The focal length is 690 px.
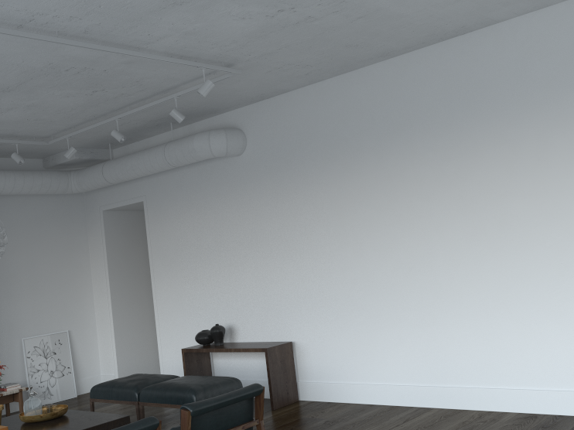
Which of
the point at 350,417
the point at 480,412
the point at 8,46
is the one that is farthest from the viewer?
the point at 350,417

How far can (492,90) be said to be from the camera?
18.6 ft

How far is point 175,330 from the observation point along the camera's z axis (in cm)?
860

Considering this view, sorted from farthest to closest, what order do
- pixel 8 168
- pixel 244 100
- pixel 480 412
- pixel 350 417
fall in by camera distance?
pixel 8 168
pixel 244 100
pixel 350 417
pixel 480 412

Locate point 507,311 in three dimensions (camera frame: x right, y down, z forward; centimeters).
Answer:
(183, 80, 565)

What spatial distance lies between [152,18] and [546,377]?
4.08m

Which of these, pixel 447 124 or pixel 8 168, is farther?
pixel 8 168

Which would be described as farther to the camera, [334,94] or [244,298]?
[244,298]

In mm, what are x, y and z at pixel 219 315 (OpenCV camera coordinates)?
(-782, 1162, 8059)

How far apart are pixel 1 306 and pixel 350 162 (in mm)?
5014

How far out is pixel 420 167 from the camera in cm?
616

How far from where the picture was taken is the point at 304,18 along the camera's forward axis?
5008 mm

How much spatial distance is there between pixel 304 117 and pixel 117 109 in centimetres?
193

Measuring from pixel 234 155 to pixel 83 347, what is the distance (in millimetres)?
3833

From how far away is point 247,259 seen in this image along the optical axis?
7.72 m

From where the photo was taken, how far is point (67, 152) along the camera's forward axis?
7873 mm

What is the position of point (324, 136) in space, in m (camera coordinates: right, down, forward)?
(0.38, -0.79, 6.91)

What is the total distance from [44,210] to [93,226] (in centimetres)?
69

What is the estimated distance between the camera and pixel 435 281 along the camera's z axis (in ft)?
20.0

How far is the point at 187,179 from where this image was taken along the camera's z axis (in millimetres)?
8365

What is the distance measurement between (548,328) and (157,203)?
16.8 ft

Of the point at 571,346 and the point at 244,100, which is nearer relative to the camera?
the point at 571,346

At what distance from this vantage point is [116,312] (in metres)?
9.58
